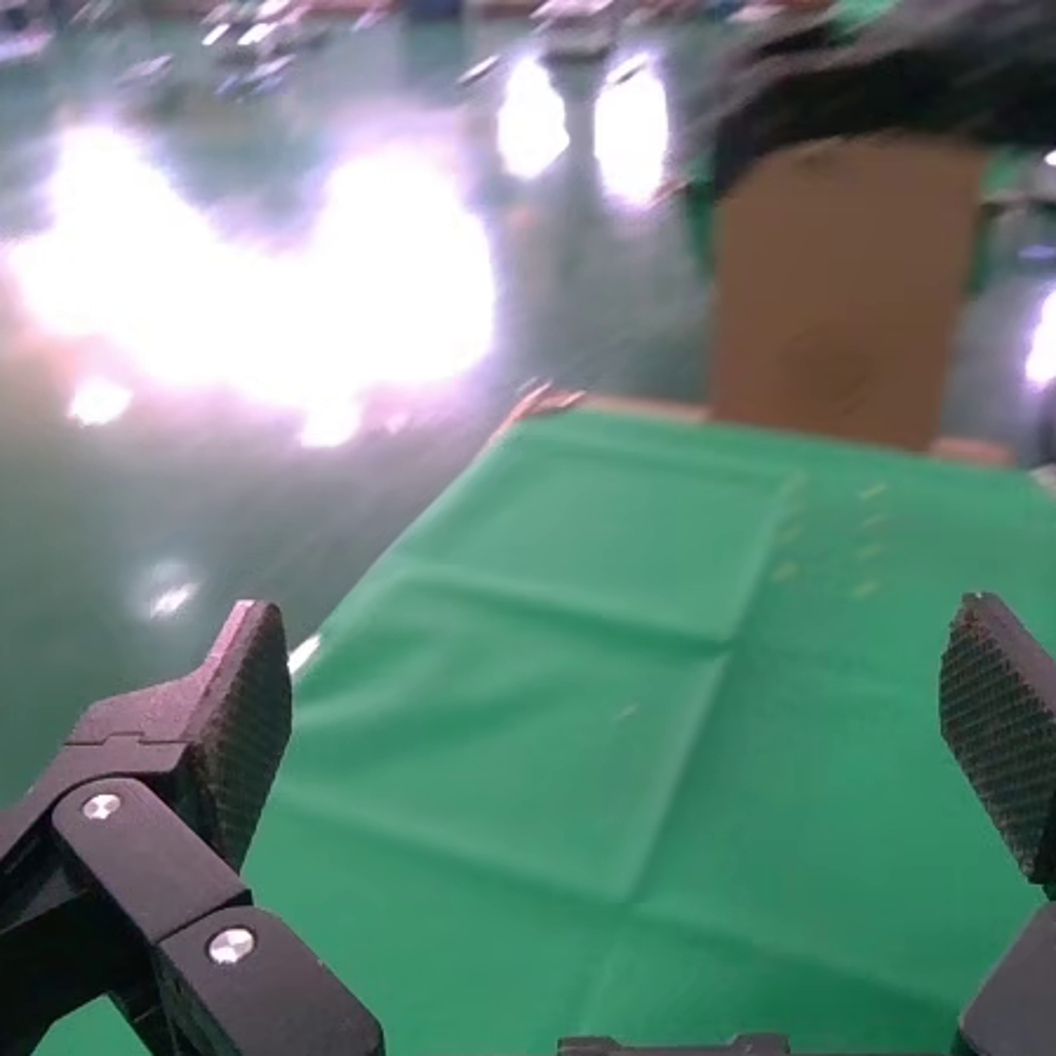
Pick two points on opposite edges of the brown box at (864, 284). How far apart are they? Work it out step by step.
Real size ~ 36.7 cm
Edges: (715, 262), (964, 300)
Apparent size = sqrt((964 - 715)**2 + (300 - 262)**2) = 252 px
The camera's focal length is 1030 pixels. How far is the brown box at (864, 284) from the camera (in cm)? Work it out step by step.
Distance from the camera = focal length * real size / apparent size = 1030 * 36.7 / 252 = 150.0 cm
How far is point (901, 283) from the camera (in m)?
1.50
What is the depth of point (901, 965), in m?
0.60
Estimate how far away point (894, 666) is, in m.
0.81
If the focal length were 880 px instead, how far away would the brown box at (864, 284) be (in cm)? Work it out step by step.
Distance from the camera = focal length * real size / apparent size = 880 * 36.7 / 252 = 128.2 cm
